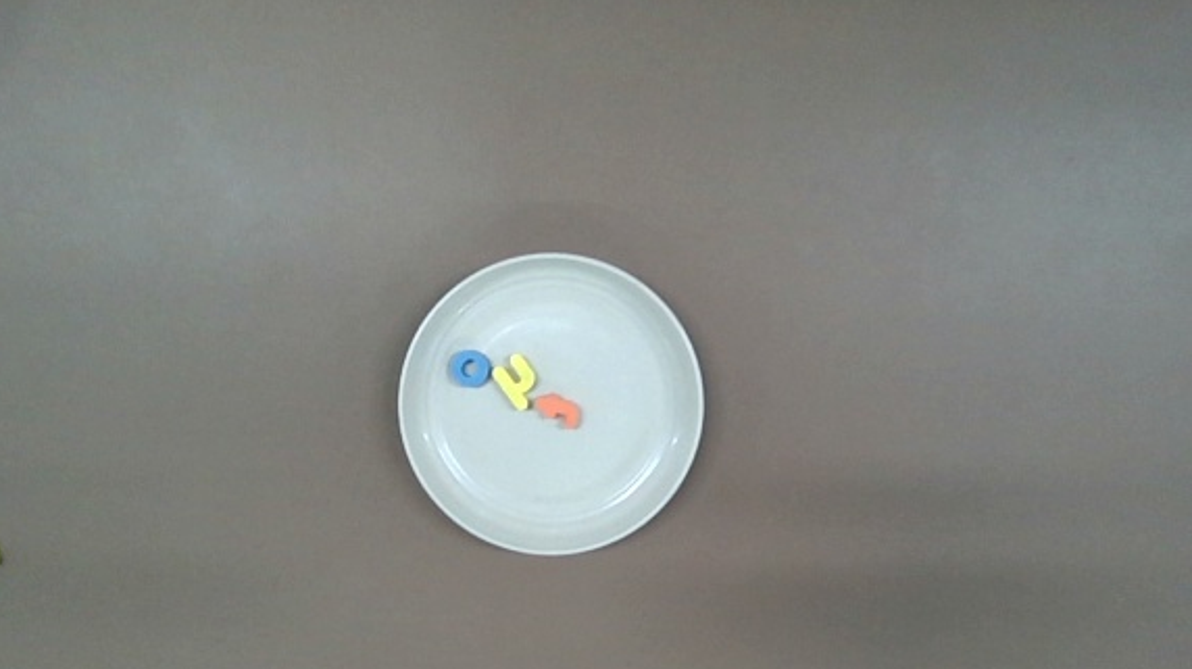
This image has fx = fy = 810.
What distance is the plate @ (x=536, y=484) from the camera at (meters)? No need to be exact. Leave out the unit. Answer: 0.55
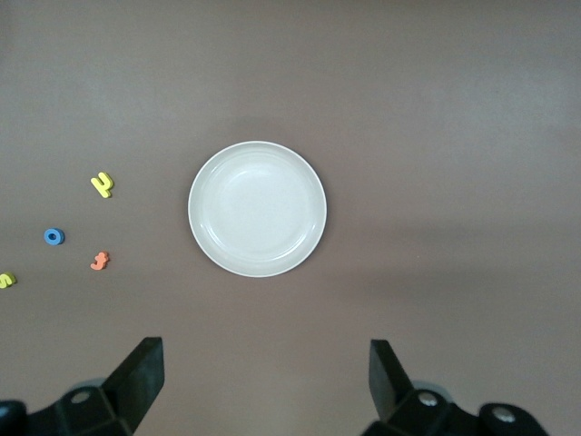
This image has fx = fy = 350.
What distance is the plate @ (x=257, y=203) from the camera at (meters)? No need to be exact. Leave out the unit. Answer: 0.52
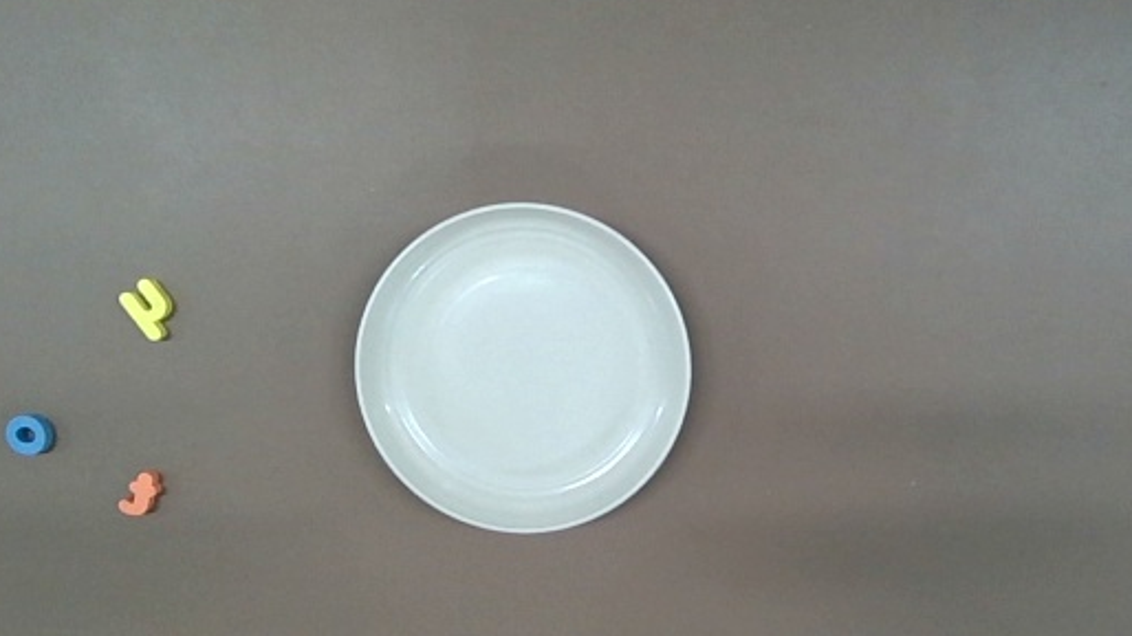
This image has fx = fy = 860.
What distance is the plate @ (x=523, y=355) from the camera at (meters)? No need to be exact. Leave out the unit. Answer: 0.52
